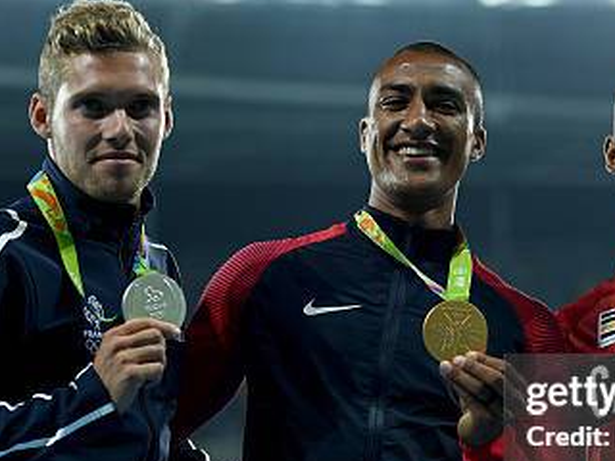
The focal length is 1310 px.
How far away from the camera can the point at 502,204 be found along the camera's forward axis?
1345cm

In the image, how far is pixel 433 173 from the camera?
2.69m

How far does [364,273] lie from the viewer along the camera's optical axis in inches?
106

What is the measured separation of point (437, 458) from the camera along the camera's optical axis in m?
2.50

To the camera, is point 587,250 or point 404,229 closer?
point 404,229

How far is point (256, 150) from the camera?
13258 millimetres

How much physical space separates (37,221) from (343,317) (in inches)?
24.5

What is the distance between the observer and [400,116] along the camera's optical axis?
273 cm

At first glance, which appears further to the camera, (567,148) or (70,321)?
(567,148)

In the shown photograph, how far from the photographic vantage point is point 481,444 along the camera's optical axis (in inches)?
90.2

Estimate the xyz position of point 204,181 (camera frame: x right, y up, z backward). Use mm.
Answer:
(-1047, 499, -13550)

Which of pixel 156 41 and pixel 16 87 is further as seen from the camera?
pixel 16 87

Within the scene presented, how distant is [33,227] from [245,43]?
1035 cm

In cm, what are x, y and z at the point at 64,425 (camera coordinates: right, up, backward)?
(-40, -32, -220)

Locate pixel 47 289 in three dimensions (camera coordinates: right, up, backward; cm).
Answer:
(-46, -11, -237)

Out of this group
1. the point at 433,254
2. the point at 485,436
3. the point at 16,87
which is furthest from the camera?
the point at 16,87

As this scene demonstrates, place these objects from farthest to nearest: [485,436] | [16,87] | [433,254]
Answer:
[16,87], [433,254], [485,436]

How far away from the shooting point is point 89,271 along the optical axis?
245 cm

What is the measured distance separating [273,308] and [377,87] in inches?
21.1

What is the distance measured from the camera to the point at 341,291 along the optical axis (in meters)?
2.68

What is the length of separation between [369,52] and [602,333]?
400 inches

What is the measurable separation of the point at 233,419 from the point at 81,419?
406 inches

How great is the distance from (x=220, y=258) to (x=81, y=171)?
36.4 ft
